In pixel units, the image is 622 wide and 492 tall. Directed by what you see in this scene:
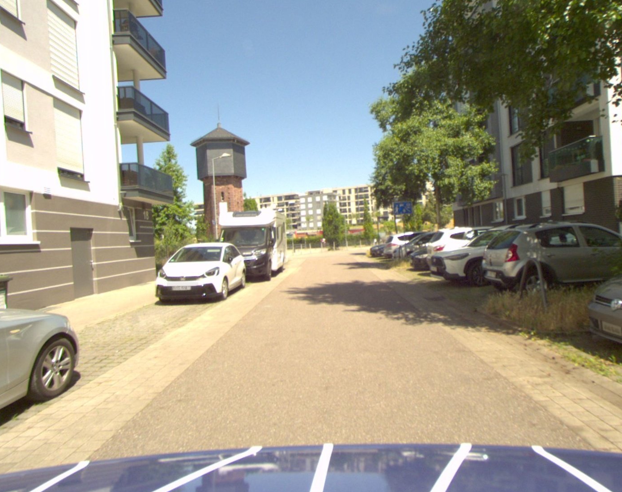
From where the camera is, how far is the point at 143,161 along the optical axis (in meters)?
17.6

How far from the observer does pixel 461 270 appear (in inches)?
424

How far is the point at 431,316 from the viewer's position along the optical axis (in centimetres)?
821

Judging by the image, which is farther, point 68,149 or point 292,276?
point 292,276

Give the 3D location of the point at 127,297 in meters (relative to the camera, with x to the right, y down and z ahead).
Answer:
(-5.84, 1.65, 13.44)

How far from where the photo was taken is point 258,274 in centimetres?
1483

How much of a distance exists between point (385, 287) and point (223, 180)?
49.1m

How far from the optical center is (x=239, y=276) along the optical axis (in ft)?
41.4

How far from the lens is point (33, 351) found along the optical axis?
406cm

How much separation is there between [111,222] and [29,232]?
12.5 feet

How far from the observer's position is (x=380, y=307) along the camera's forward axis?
9.35 m

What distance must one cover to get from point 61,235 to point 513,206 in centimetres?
2148

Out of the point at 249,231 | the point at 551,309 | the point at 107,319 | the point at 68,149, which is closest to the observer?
the point at 551,309

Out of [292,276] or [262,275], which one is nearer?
[262,275]

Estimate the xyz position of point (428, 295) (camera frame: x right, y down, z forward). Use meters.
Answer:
(3.23, 1.34, 10.90)

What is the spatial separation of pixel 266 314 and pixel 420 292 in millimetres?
4757

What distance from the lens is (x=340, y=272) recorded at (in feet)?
60.9

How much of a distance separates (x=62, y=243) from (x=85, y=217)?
1.43 m

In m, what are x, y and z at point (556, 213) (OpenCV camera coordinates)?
(11.36, -1.47, 18.21)

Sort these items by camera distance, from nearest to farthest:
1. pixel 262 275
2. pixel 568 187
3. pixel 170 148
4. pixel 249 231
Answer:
pixel 262 275, pixel 249 231, pixel 568 187, pixel 170 148

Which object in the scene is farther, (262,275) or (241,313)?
(262,275)

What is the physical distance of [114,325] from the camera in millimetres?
8687

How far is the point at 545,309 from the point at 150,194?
14210 millimetres
